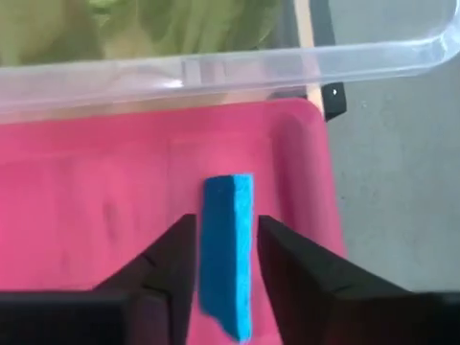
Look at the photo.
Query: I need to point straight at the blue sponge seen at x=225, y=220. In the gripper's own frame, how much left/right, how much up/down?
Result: right by 0.8 centimetres, down by 4.5 centimetres
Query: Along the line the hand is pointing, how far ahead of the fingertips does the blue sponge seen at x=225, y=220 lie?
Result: 8.3 centimetres
